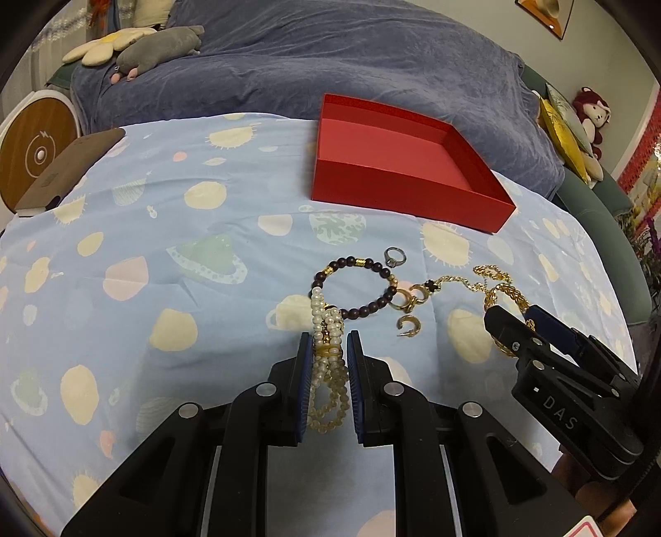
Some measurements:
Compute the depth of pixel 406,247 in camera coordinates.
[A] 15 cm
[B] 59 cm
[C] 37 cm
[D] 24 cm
D
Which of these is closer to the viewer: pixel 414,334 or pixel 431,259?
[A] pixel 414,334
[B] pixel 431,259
A
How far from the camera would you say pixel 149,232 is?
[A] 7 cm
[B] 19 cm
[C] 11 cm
B
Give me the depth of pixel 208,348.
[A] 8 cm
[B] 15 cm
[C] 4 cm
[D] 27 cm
B
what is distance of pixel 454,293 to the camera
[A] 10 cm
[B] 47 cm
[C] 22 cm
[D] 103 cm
C
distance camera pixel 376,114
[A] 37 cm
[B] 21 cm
A
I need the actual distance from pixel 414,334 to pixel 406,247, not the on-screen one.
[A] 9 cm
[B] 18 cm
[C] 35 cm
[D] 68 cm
A
